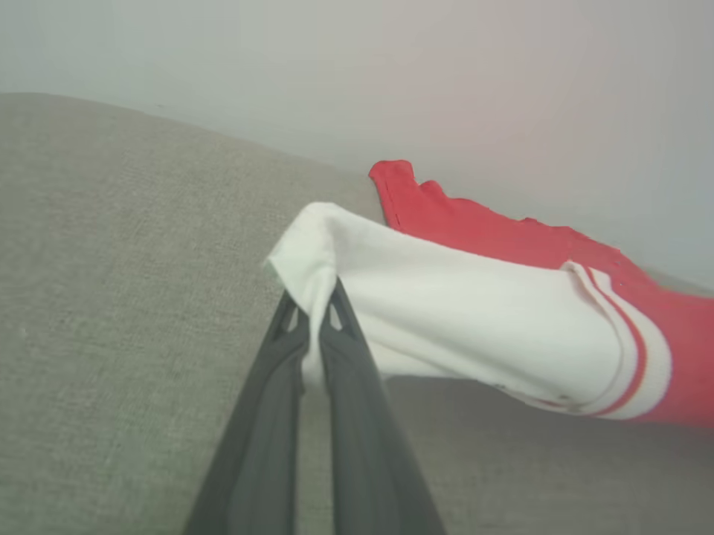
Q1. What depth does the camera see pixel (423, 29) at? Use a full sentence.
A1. The depth of pixel (423, 29) is 0.431 metres.

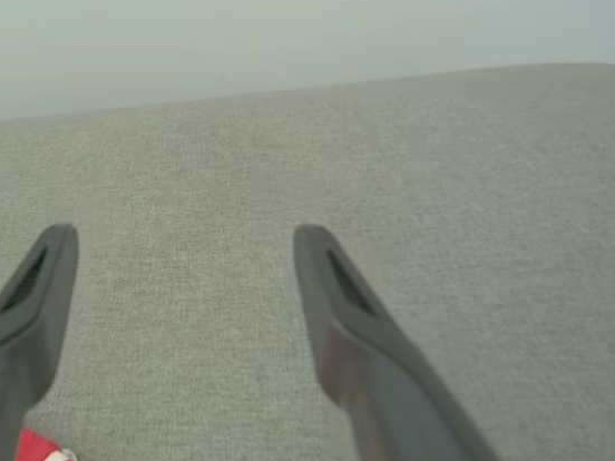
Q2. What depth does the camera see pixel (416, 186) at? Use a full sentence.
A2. The depth of pixel (416, 186) is 0.356 metres.

